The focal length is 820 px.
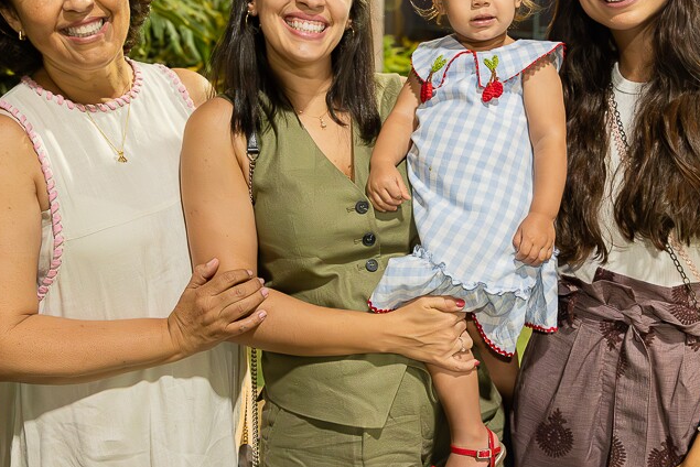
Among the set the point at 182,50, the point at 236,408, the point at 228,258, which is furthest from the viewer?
the point at 182,50

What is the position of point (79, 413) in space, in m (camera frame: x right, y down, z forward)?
(-0.51, 0.34, 1.58)

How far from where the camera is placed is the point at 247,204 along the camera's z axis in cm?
152

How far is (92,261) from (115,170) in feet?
0.58

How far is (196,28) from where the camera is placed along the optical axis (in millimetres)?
3465

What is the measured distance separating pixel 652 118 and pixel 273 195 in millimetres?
734

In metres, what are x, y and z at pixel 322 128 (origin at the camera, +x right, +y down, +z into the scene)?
(-0.06, -0.21, 1.64)

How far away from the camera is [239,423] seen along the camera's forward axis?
6.07 ft

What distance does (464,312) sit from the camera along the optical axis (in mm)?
1617

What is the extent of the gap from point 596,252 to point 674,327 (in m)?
0.20

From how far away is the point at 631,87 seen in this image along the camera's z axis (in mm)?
1625

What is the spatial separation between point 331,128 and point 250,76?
0.19m

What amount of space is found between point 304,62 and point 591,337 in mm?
788

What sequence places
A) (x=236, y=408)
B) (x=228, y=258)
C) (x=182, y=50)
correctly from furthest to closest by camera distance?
1. (x=182, y=50)
2. (x=236, y=408)
3. (x=228, y=258)

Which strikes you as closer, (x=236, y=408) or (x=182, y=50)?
(x=236, y=408)

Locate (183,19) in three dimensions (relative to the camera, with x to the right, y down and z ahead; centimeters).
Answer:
(-68, -88, 335)

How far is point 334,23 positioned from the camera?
5.12 ft

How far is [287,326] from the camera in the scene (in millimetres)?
1498

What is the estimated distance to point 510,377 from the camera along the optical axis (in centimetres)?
184

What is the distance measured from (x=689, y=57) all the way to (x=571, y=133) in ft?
0.89

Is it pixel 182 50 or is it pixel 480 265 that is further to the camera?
pixel 182 50

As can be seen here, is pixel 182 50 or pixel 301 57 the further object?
pixel 182 50

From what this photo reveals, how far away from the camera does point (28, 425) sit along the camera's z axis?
1599mm
